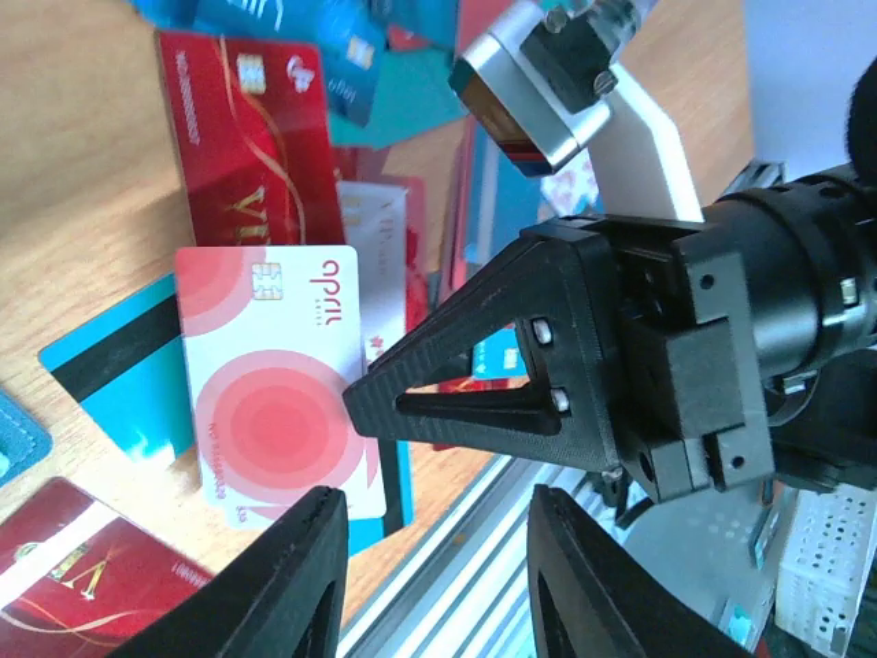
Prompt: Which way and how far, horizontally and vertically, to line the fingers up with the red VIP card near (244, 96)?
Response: Along its own axes, the gripper should go toward the red VIP card near (244, 96) by 6.7 cm left and 6.3 cm up.

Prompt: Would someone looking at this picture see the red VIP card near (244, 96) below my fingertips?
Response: No.

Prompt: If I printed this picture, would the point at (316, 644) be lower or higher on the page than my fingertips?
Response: In the picture, the point at (316, 644) appears lower than the fingertips.

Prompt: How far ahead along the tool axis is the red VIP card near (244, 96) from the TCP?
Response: Only counting the approach direction, the red VIP card near (244, 96) is forward of the fingertip plane by 12.5 cm.

